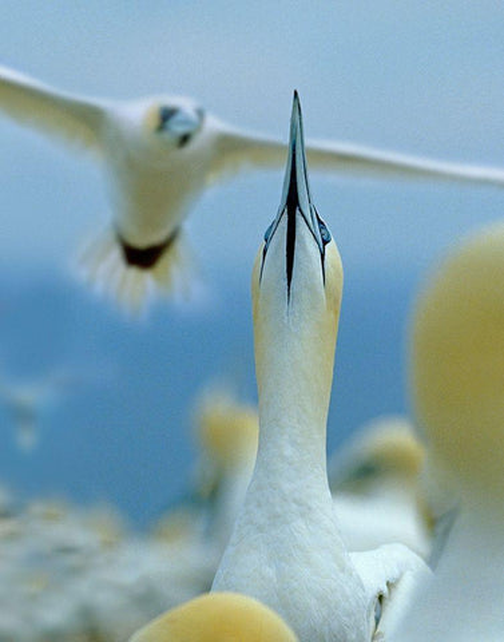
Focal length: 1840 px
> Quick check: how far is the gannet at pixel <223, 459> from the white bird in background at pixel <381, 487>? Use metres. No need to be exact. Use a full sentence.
A string stretched from the gannet at pixel <223, 459> to the white bird in background at pixel <381, 487> would measure 0.2m.
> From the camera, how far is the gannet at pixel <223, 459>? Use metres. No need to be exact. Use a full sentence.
The distance between the lens and the gannet at pixel <223, 459> is 2.2m.
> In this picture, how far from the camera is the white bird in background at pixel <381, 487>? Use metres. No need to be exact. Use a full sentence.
The white bird in background at pixel <381, 487> has a depth from the camera of 2.2m.
